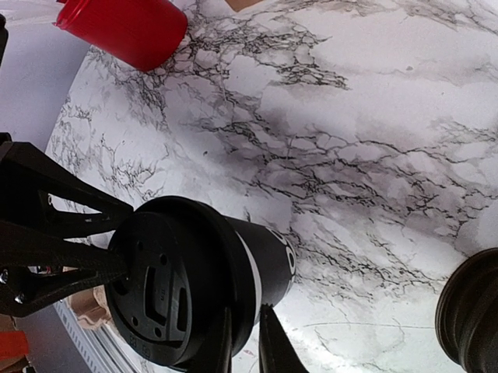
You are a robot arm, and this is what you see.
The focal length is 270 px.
Question: If I push the red cup at <141, 31> from its left side, will it move away from the centre or toward the centre of the photo?
Answer: Toward the centre.

Question: Is a rightward sweep from the image centre the one that risks meeting the red cup at <141, 31>?
Answer: No.

Question: Scanning upward from the bottom edge of the image, which of the red cup at <141, 31> or the black cup at <198, 262> do you hit first?
Answer: The black cup.

Question: Suppose a leash fixed at the camera lets a toy go as far as the red cup at <141, 31> at most. Could the toy get to the black cup at <198, 262>?
Answer: Yes.

